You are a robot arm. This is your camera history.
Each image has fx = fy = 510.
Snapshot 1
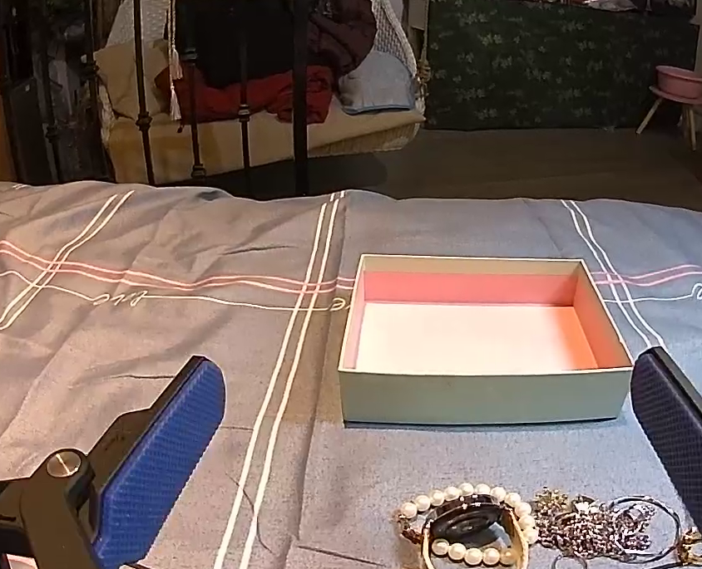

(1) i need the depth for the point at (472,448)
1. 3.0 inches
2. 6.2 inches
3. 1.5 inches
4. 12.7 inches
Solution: 4
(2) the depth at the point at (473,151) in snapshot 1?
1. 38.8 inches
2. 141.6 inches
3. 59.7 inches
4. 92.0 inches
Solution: 4
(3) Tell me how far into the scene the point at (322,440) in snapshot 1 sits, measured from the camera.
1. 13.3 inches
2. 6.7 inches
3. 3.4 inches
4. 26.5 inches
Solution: 1
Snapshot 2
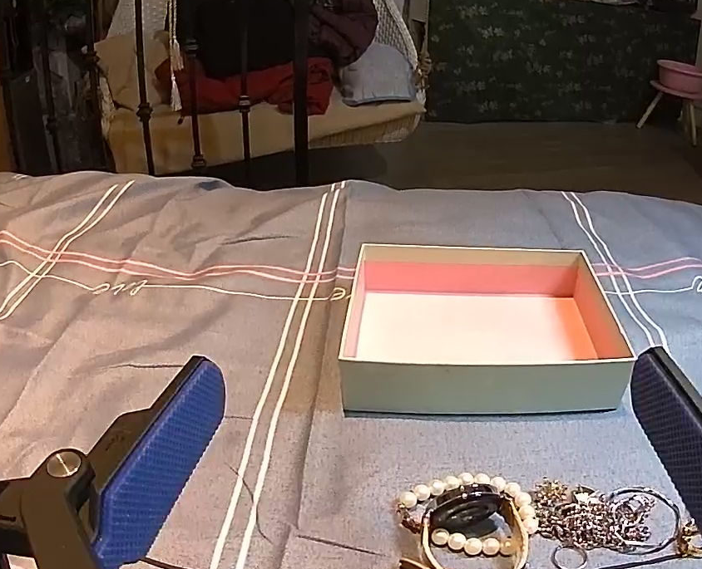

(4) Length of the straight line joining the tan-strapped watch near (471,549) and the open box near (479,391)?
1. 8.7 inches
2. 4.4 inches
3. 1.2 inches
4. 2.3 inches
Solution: 2
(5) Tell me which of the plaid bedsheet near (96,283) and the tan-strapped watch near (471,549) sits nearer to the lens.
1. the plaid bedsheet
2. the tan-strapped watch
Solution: 2
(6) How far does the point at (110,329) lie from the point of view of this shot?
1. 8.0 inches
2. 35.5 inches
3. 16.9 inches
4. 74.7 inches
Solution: 3
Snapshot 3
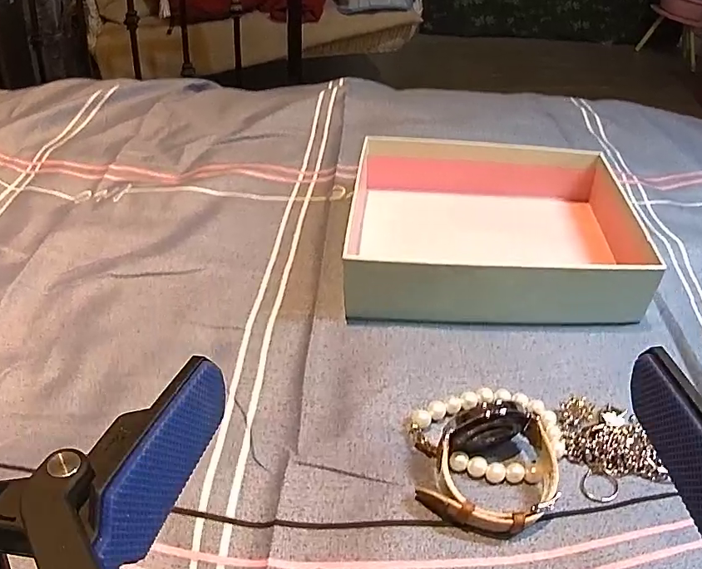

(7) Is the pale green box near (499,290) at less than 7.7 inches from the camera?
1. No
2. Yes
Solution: 1
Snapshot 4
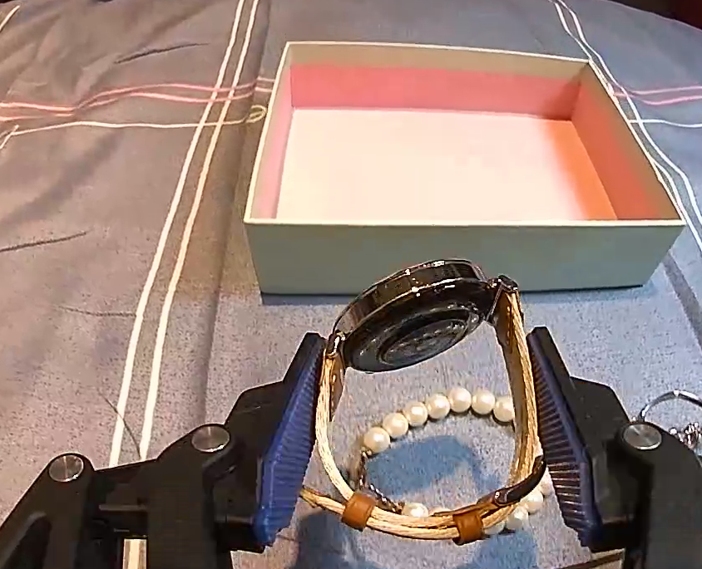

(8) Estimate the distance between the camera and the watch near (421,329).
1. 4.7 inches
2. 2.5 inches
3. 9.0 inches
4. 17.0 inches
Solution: 1
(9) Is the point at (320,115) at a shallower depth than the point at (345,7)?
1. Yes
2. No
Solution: 1
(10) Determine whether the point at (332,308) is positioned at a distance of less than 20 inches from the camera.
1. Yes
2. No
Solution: 1
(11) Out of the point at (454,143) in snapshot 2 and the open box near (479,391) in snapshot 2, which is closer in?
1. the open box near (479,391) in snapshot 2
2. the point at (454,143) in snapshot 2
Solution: 1
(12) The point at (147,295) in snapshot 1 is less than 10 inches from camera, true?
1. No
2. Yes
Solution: 1
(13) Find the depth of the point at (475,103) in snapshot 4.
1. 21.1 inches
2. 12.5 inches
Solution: 2
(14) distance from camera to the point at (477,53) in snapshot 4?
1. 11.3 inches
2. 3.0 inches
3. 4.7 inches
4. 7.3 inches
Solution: 1
